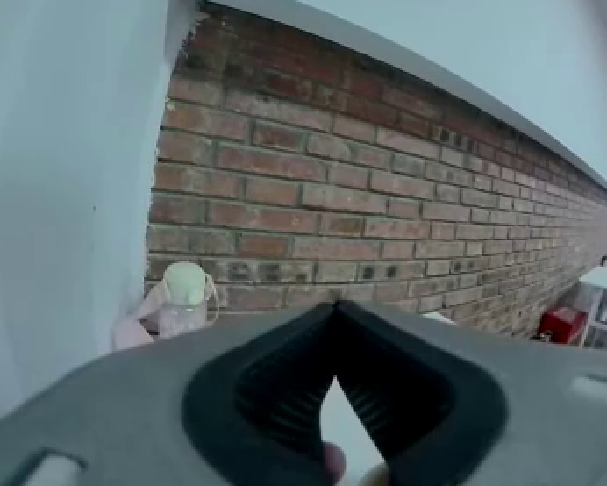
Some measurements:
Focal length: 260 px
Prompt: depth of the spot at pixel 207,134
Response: 18.6 in from the camera.

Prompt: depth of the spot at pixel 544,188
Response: 38.6 in from the camera.

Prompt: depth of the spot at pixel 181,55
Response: 16.2 in from the camera.

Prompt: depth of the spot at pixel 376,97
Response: 22.3 in from the camera.

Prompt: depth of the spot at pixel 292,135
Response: 20.8 in from the camera.

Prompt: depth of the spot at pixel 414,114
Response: 24.3 in from the camera.

